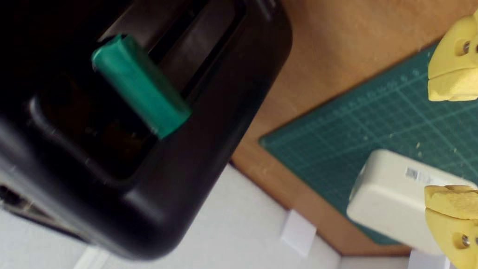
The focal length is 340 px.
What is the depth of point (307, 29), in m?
0.400
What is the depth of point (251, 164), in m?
0.715
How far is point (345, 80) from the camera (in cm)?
43.3
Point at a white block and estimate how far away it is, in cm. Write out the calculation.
Position in the image: (299, 231)
Edge pixels: (289, 244), (308, 221)
Apparent span = sqrt((308 - 289)^2 + (244 - 221)^2) = 30 px
Physical span: about 7.1 cm
Distance from the camera = focal length * physical span / apparent span = 340 * 7.1 / 30 = 80.5 cm
